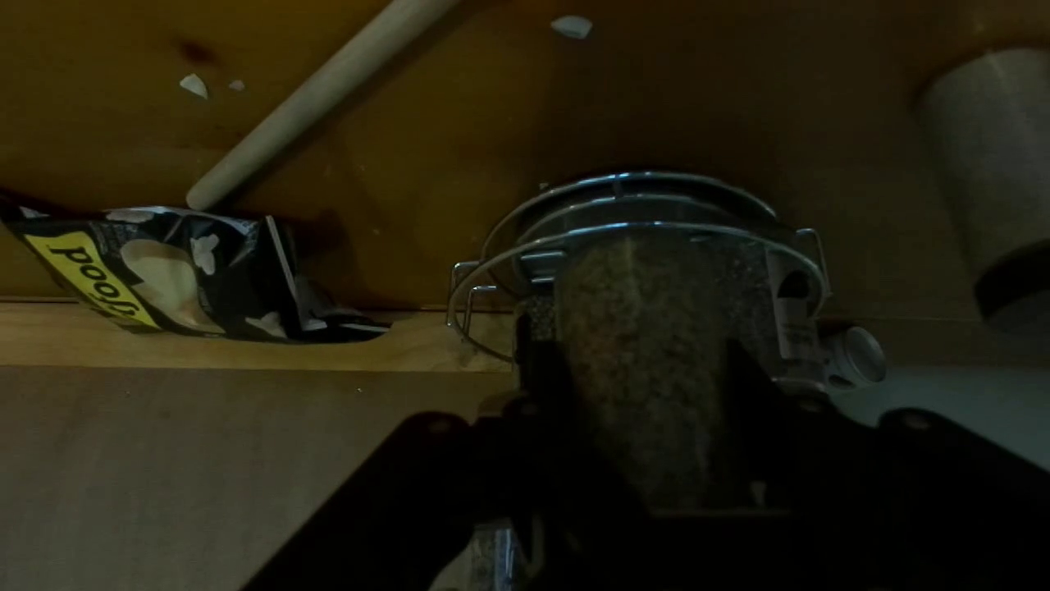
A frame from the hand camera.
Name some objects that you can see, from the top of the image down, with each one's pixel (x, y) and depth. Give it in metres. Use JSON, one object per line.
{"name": "wooden stick", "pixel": [401, 21], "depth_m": 0.185}
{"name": "white broken shard", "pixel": [576, 27], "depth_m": 0.197}
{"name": "gray cylindrical container", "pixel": [985, 121], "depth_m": 0.200}
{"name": "black snack bag", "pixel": [189, 272], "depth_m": 0.269}

